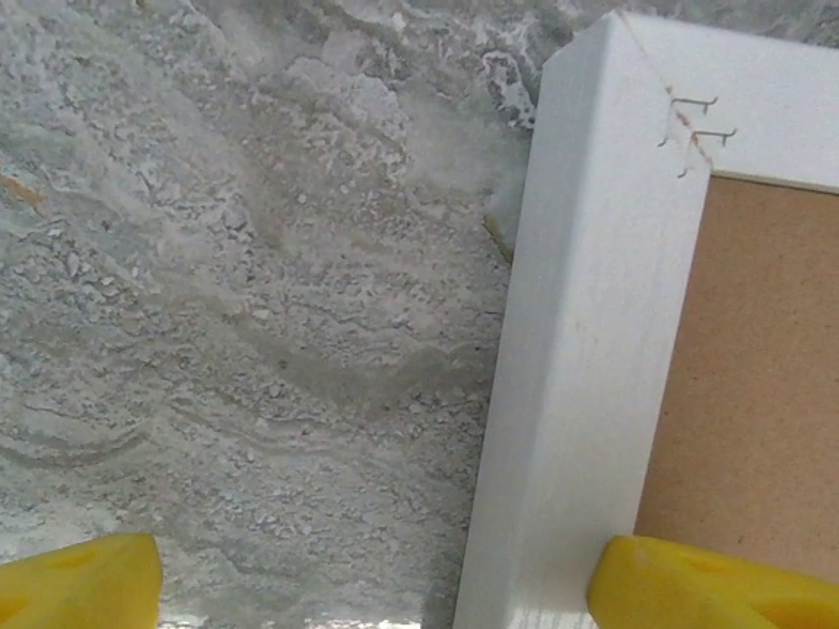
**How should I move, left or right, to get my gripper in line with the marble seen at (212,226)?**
Left

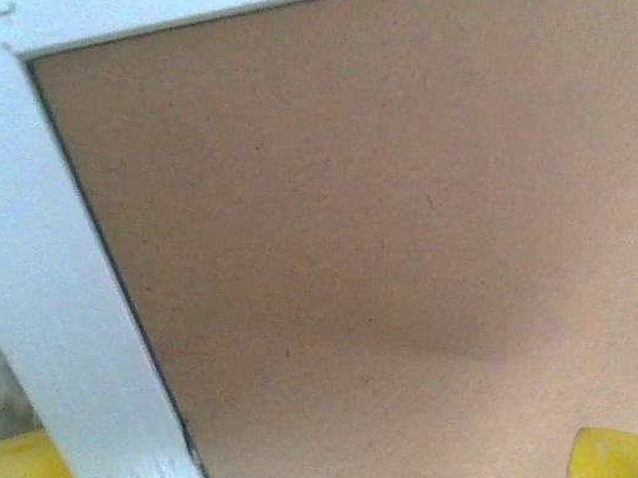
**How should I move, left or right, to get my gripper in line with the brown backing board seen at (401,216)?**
Right

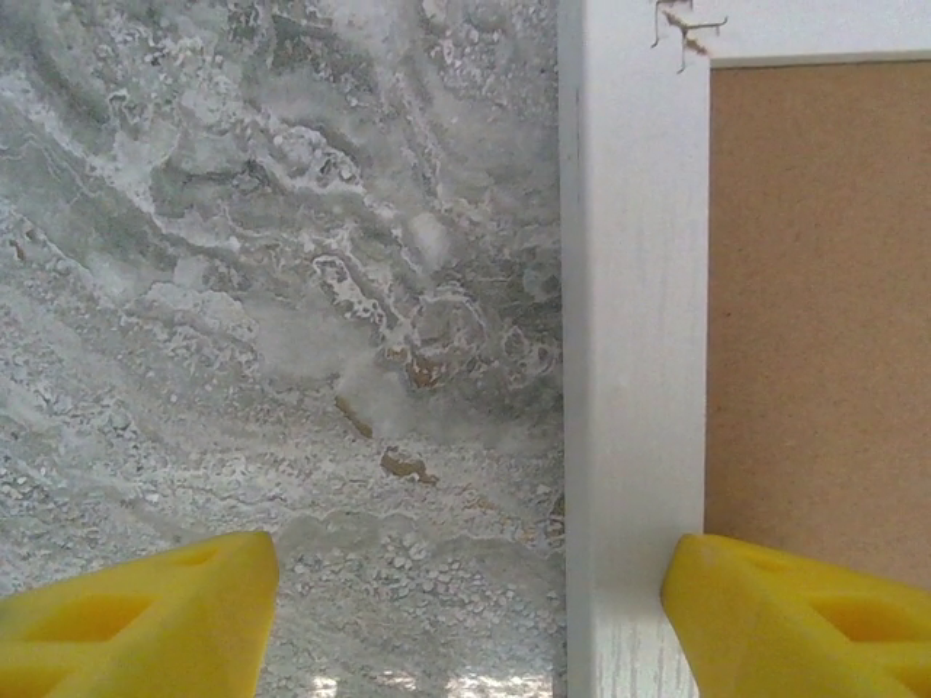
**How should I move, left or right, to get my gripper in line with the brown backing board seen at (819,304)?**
Right

